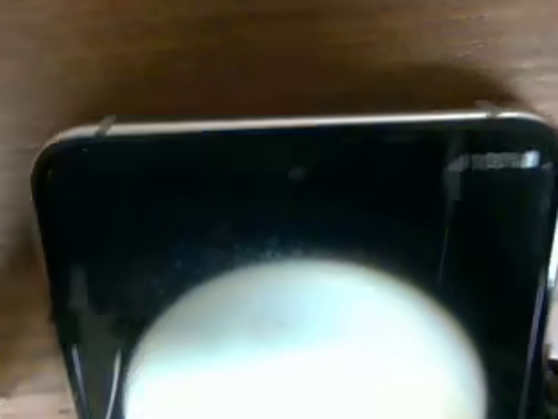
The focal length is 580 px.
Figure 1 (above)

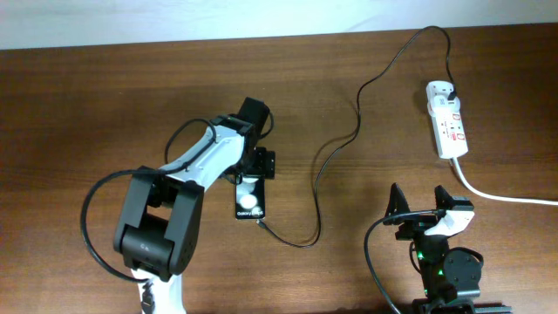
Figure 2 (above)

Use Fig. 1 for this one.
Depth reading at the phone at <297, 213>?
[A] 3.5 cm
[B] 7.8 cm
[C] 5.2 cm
B
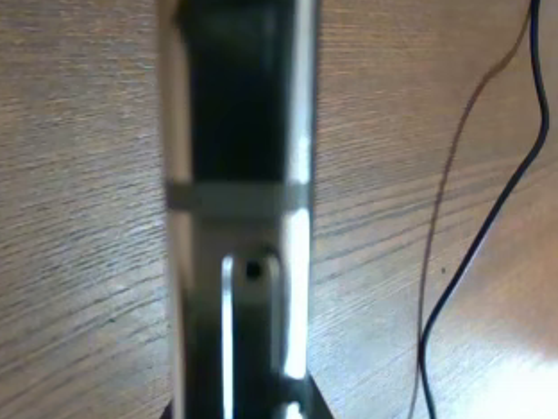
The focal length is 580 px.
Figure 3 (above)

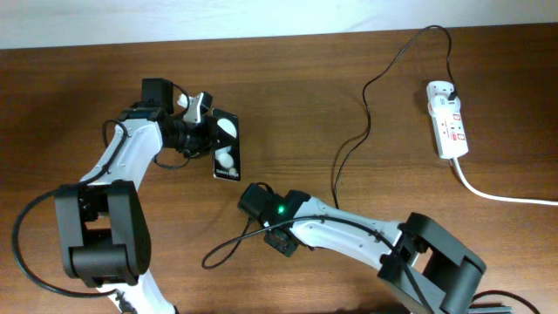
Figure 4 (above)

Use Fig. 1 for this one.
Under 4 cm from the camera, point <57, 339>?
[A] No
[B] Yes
A
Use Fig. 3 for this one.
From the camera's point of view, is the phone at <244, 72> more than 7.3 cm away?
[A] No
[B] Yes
A
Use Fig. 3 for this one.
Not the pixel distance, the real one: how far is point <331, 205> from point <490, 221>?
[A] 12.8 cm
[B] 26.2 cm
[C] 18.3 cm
C
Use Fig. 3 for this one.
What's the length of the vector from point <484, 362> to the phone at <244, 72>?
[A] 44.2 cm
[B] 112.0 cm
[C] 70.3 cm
A
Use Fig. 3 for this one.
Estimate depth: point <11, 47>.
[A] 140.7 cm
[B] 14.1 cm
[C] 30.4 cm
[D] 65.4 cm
B
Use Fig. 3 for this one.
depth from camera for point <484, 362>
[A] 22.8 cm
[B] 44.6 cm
B
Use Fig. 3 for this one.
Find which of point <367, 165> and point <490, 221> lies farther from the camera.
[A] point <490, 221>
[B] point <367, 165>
A
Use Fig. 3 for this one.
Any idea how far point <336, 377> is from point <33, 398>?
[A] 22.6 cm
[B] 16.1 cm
B
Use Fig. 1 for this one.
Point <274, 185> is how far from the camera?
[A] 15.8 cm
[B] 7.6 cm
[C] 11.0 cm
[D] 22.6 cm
B
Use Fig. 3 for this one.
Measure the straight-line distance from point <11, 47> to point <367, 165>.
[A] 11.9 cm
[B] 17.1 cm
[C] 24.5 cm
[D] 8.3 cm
B
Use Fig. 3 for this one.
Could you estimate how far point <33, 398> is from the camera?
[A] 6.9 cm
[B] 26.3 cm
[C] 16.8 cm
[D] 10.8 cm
C
